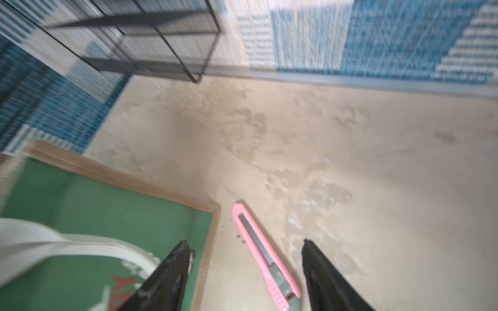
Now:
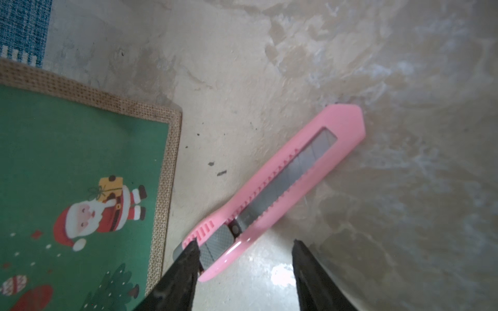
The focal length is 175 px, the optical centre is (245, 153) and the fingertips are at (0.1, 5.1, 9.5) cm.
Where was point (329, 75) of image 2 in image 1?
[290, 201]
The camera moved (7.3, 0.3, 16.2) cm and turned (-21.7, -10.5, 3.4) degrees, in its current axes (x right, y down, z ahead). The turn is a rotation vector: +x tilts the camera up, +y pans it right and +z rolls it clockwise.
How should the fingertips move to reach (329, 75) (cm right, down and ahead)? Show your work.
In image 1: (290, 201)
Lens distortion: small, but non-square pixels can throw off triangulation
Depth by eye ~ 10.0 cm
Right of the camera ~ 4.8 cm
Down from the camera ~ -4.2 cm
Offset = (right, down, depth) - fingertips = (4.8, -4.2, 10.0) - (0.1, 5.1, 9.5) = (4.7, -9.3, 0.5) cm
If I closed now, would that point be between the fingertips? no
